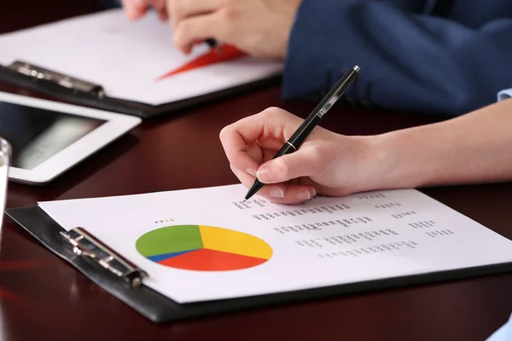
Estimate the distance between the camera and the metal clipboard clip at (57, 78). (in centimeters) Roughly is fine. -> 116
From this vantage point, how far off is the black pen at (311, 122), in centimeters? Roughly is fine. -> 92
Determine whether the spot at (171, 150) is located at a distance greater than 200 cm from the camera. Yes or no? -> no
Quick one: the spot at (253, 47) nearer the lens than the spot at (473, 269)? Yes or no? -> no
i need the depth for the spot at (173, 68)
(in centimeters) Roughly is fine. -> 122
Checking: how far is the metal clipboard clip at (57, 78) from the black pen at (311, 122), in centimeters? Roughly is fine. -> 35
